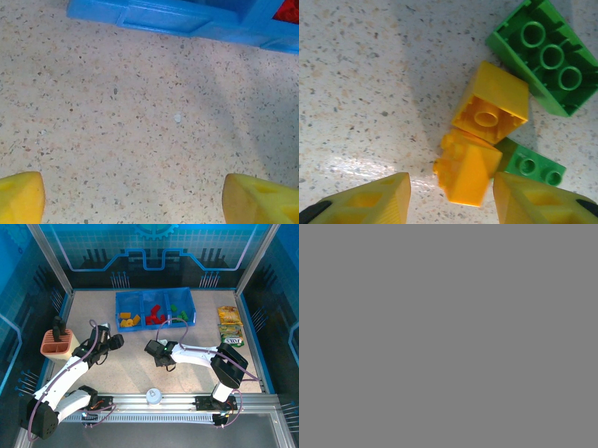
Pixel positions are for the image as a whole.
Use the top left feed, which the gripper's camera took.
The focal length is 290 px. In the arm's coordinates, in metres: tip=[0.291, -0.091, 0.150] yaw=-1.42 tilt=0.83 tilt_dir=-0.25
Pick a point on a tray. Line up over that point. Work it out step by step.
Tray: pixel (143, 17)
Where the gripper would land: (61, 174)
Offset right in the image ~ 0.050 m
Offset up in the image ~ 0.120 m
Image right, in the arm's axes = (cos(yaw), sin(yaw)) = (cos(-1.42), sin(-1.42)) = (0.150, -0.989)
Image up, in the arm's axes = (-sin(yaw), cos(yaw)) = (0.989, 0.150)
Move = offset right * image right + offset up * image up = 0.050 * (0.150, -0.989) + 0.120 * (0.989, 0.150) = (0.126, -0.031) m
New position = tip + move = (0.291, -0.091) + (0.126, -0.031) = (0.417, -0.122) m
Length of the move = sqrt(0.126**2 + (-0.031)**2) = 0.130 m
Lined up before the move (within 0.02 m)? 0.130 >= 0.02, so no
